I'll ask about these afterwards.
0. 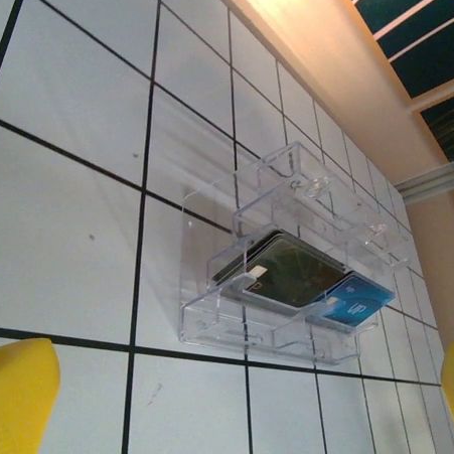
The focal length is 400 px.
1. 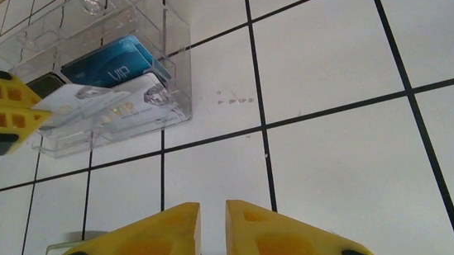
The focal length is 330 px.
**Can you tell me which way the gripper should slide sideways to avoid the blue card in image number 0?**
left

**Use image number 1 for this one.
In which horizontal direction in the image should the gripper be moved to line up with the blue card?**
left

